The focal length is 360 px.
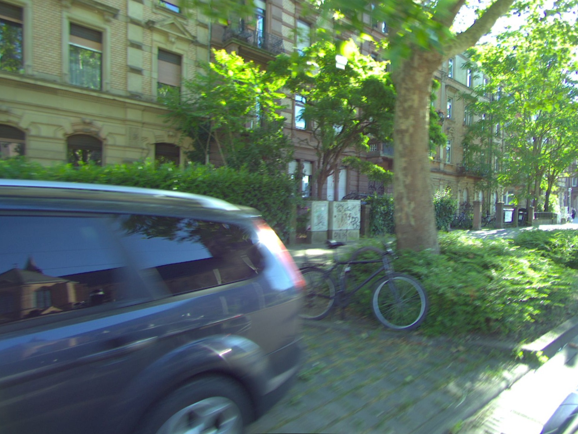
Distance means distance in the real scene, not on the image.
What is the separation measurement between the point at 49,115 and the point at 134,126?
277 centimetres

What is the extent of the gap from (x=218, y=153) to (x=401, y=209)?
12225 mm

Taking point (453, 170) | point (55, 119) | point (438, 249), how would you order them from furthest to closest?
point (453, 170)
point (55, 119)
point (438, 249)

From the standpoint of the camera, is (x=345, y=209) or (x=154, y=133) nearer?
(x=345, y=209)

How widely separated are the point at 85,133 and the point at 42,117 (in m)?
1.38

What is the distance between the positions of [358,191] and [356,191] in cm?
15

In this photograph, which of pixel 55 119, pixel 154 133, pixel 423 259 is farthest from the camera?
pixel 154 133

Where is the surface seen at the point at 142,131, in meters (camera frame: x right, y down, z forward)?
(-5.84, -3.28, 14.35)

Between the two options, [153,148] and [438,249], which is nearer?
[438,249]

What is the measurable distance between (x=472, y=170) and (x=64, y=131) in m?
29.6

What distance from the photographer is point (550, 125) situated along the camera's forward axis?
89.6 ft

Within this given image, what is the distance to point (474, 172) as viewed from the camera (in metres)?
32.6

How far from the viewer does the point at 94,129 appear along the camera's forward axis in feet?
43.8

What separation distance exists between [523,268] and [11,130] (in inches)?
580

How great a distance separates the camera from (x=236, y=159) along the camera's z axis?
1174 cm

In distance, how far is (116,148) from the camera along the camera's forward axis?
546 inches

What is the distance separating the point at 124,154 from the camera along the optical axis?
14033 mm

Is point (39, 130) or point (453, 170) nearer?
point (39, 130)

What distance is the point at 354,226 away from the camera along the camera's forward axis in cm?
1337

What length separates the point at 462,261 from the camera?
17.1 ft

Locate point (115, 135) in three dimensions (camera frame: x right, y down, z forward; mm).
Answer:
(-6647, -2996, 13866)

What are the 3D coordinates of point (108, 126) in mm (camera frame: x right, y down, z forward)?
(-6816, -3302, 13615)

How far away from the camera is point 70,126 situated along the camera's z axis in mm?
12878
